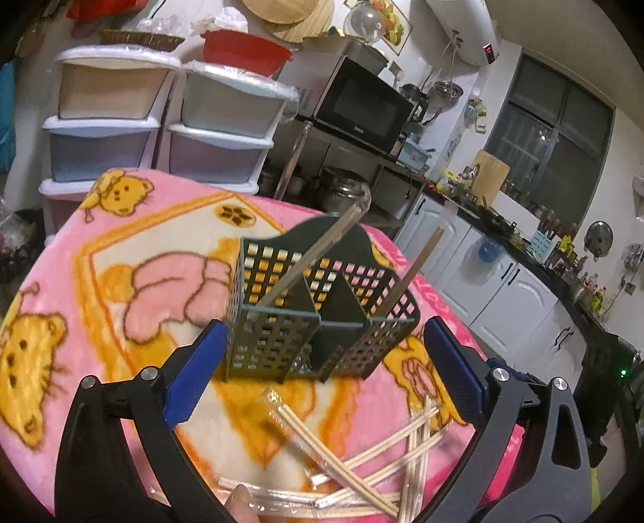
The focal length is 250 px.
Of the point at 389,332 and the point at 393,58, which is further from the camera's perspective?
the point at 393,58

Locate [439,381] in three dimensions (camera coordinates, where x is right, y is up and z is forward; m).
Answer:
(0.185, -0.195, 0.322)

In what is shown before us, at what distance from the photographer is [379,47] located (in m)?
1.04

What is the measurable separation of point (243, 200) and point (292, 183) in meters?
0.58

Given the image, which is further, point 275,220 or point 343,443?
point 275,220

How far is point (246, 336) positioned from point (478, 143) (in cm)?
237.9

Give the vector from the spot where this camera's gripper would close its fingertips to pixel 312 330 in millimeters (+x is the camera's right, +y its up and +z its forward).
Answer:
(-7, -24, 62)

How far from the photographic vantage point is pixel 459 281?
60.20 inches

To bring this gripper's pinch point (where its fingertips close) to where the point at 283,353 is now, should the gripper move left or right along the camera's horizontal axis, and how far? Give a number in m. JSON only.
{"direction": "left", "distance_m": 0.034}

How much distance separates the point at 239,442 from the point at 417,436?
20.0 centimetres

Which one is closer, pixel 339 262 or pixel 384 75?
pixel 339 262

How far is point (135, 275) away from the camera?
25.4 cm

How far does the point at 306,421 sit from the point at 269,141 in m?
0.74

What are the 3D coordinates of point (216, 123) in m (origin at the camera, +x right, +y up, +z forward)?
(-0.279, 0.356, 0.552)

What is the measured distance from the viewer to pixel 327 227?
0.757 feet

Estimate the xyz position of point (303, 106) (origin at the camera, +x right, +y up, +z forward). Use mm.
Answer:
(-61, 523, 748)

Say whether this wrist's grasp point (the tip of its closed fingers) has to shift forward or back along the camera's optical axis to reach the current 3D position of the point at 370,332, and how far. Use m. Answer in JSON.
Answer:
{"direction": "forward", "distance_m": 0.095}

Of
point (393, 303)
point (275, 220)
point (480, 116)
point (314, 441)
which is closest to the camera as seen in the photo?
point (314, 441)

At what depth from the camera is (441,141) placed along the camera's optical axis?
1.71 metres

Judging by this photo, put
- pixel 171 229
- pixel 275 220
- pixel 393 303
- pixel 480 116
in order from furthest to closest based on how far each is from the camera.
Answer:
1. pixel 480 116
2. pixel 275 220
3. pixel 171 229
4. pixel 393 303

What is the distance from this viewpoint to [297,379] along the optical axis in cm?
24.6

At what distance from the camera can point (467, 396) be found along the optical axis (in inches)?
2.49

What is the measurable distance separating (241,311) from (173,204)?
37.9 cm

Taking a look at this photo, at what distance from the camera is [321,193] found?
113.6 cm

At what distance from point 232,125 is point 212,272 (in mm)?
470

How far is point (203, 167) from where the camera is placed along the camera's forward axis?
629 mm

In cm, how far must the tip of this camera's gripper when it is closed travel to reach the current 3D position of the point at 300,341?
8.4
